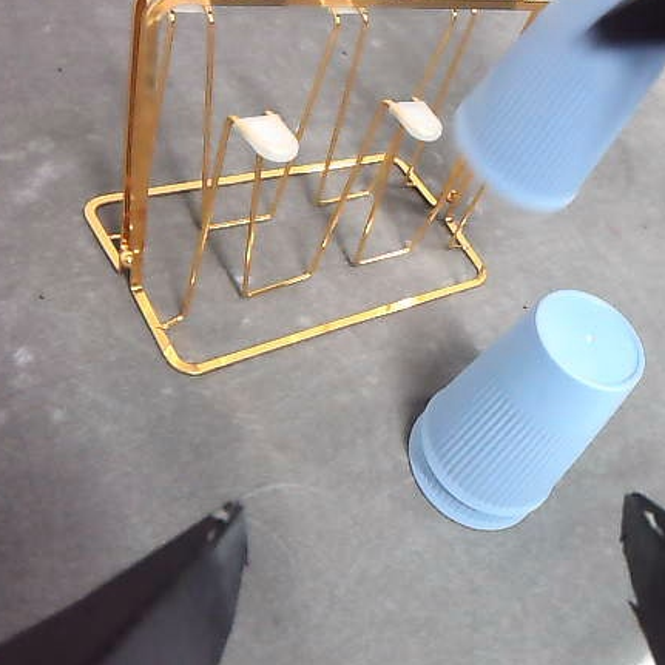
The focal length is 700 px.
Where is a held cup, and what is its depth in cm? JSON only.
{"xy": [554, 111], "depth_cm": 28.3}
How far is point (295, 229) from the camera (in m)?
0.457
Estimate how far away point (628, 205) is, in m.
0.629
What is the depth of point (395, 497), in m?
0.377
